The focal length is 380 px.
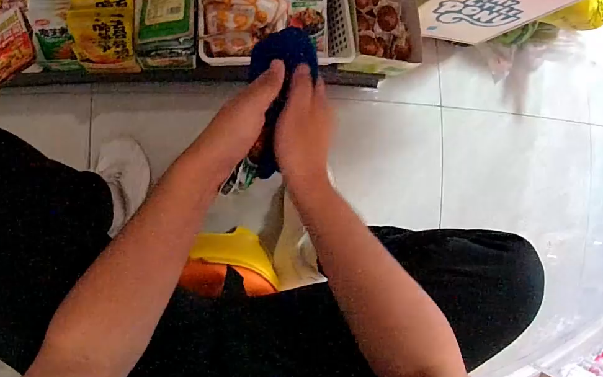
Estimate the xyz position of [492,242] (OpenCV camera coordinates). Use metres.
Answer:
(0.222, 0.065, 0.397)

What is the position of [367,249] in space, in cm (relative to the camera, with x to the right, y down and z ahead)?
(6.1, 5.5, 34.4)

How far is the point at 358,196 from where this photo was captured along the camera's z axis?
0.806m

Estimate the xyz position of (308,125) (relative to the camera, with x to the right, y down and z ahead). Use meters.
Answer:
(0.007, -0.058, 0.350)

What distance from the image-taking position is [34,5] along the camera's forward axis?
392 mm

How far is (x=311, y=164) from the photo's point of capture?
1.147ft

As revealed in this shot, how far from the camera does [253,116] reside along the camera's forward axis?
1.095 feet

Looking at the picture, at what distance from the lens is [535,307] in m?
0.372

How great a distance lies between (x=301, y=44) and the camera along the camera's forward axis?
363mm

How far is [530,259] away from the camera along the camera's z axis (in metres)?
0.378

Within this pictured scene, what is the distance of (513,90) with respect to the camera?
981 millimetres

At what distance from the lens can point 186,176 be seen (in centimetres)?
31.7
